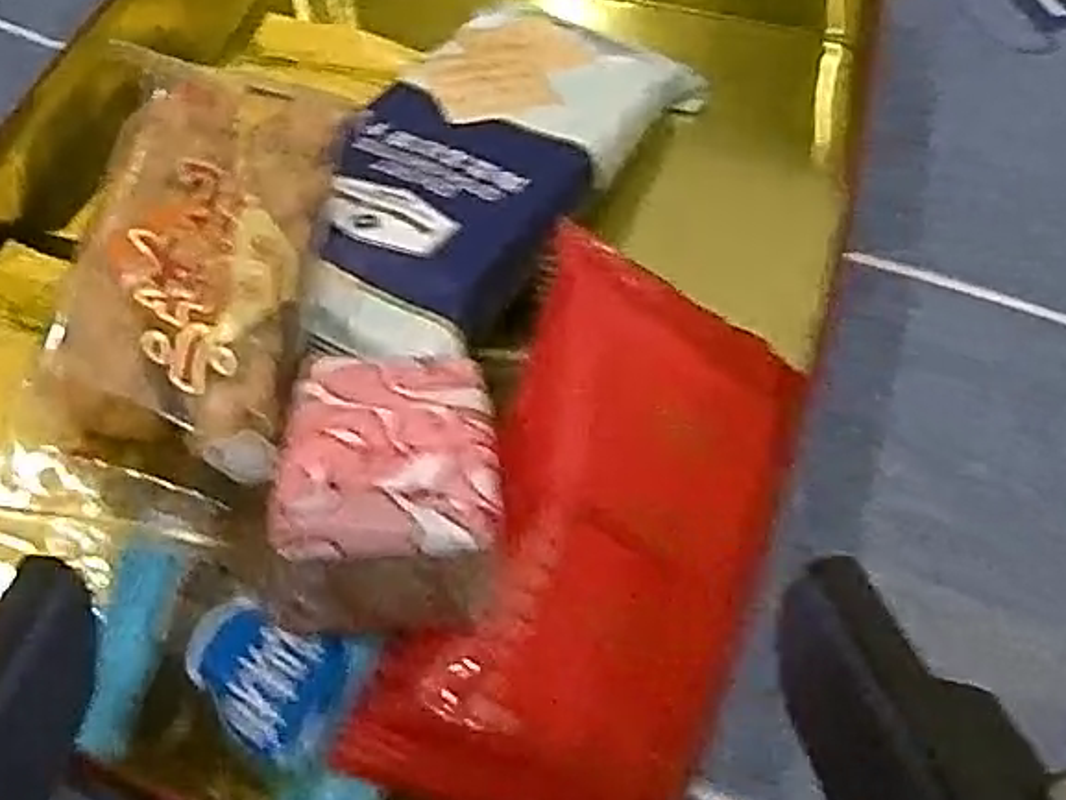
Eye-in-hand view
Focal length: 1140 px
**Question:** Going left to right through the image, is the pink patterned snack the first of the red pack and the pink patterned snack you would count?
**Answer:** yes

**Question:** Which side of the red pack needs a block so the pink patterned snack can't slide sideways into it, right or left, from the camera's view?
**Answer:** left

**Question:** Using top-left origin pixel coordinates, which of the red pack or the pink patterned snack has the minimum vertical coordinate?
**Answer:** the pink patterned snack

